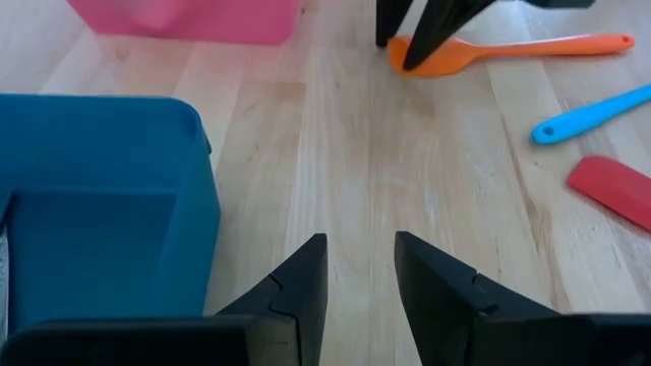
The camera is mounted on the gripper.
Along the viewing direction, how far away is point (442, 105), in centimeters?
23.8 centimeters
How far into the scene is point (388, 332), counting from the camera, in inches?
6.3 inches
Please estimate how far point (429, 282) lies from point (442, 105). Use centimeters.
19.0 centimeters
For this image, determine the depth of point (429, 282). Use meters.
0.077 meters
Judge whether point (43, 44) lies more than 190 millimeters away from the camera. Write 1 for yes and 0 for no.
1
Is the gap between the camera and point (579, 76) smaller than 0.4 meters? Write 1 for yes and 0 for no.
1
